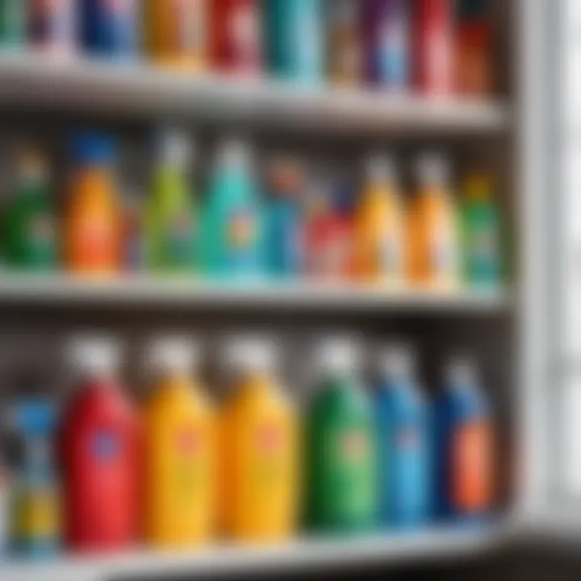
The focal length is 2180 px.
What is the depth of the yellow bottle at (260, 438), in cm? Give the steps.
Opposite edges: (261, 337), (260, 541)
True size ≈ 33.9 cm
Size in pixels = √((261 - 260)² + (541 - 337)²) = 204 px
Depth = focal length · true size / size in pixels = 2180 · 33.9 / 204 = 362.3 cm
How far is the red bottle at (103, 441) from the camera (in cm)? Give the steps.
Opposite edges: (99, 336), (97, 547)
True size ≈ 33.3 cm
Size in pixels = √((99 - 97)² + (547 - 336)²) = 211 px
Depth = focal length · true size / size in pixels = 2180 · 33.3 / 211 = 344.0 cm
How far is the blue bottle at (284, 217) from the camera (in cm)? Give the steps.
Opposite edges: (282, 158), (284, 276)
True size ≈ 20.4 cm
Size in pixels = √((284 - 282)² + (276 - 158)²) = 118 px
Depth = focal length · true size / size in pixels = 2180 · 20.4 / 118 = 376.9 cm
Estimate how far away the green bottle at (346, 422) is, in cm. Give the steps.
Opposite edges: (342, 337), (341, 531)
True size ≈ 33.5 cm
Size in pixels = √((342 - 341)² + (531 - 337)²) = 194 px
Depth = focal length · true size / size in pixels = 2180 · 33.5 / 194 = 376.4 cm
